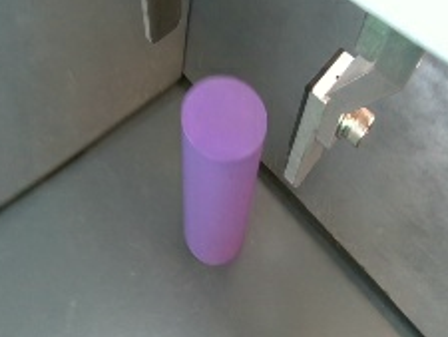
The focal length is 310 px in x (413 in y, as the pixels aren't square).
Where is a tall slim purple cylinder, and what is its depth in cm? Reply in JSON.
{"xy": [224, 122], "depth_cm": 17.7}
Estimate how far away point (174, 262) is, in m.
0.24
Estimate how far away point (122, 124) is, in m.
0.31
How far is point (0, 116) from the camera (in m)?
0.25
